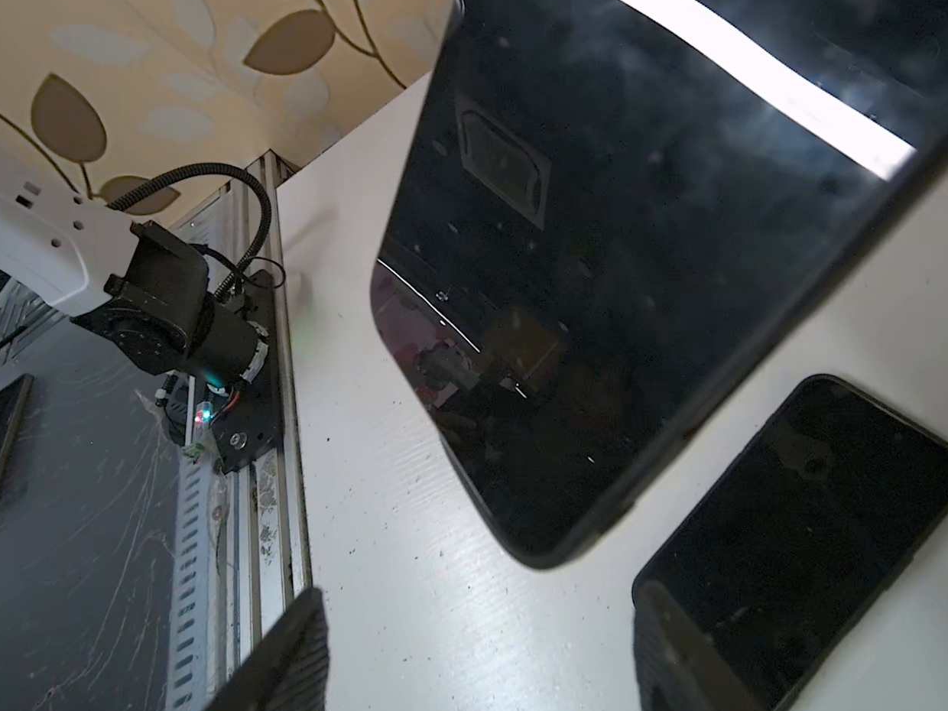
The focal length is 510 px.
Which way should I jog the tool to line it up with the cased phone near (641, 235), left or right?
The answer is right.

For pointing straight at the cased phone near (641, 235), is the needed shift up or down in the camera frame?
The gripper should go up.

